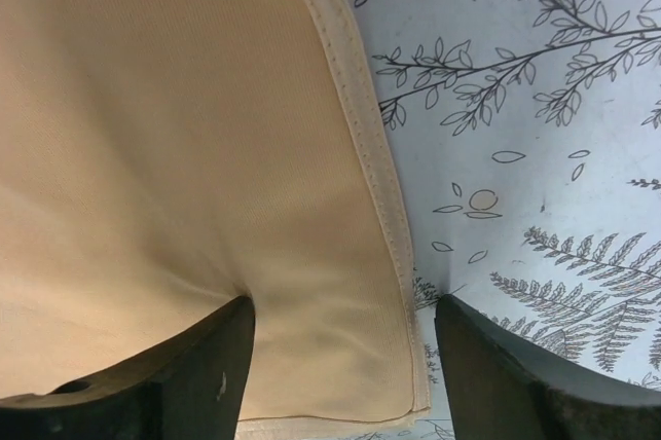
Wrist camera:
<question>From the wrist camera view, how far is the cloth at <152, 177> from the fingertips in cm? Reply in plain English.</question>
<answer>Roughly 7.1 cm.</answer>
